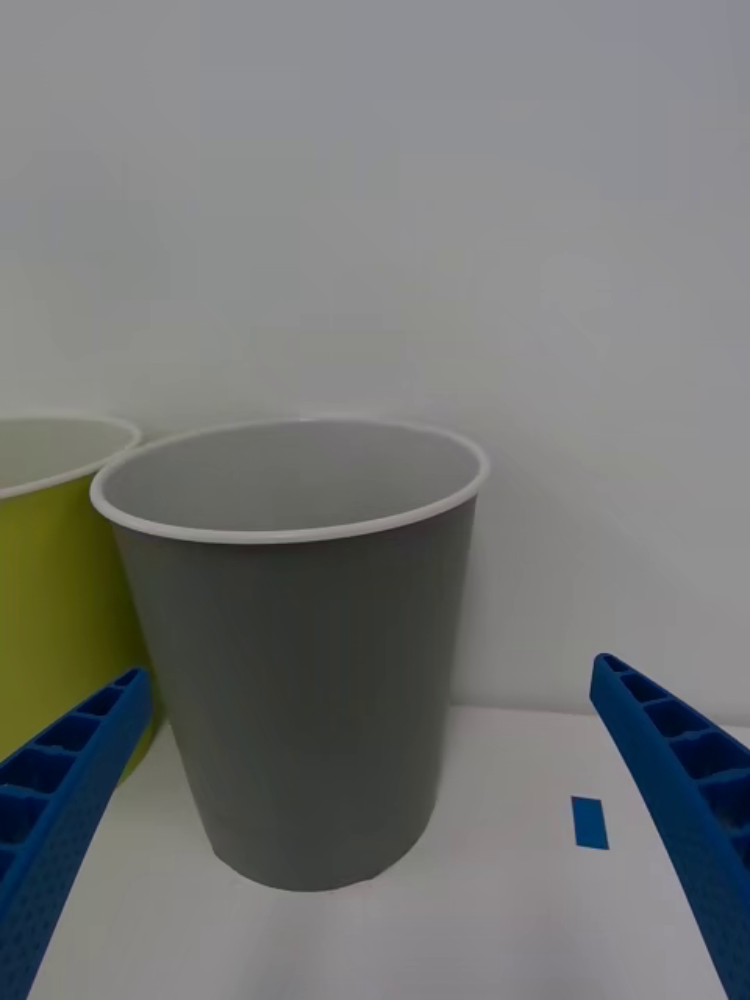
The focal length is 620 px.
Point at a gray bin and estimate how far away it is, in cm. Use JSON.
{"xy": [314, 672], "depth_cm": 27.8}
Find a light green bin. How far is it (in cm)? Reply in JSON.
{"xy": [47, 610], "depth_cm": 33.6}
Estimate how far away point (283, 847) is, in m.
0.328
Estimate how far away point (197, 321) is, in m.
0.421
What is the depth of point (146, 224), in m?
0.407
